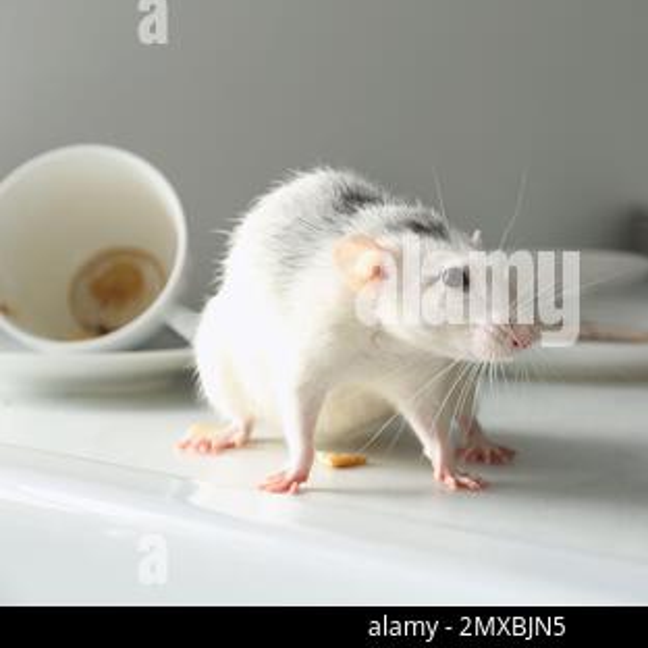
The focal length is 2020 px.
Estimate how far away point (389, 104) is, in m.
1.14
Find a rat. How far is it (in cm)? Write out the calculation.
Position in the image: (325, 331)
Edges: (221, 281), (507, 360)
Size in pixels = √((507 - 221)² + (360 - 281)²) = 297 px
True size ≈ 11.2 cm
Distance from the camera = focal length · true size / size in pixels = 2020 · 11.2 / 297 = 76.2 cm
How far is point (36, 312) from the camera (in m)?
0.95
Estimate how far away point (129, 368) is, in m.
0.89
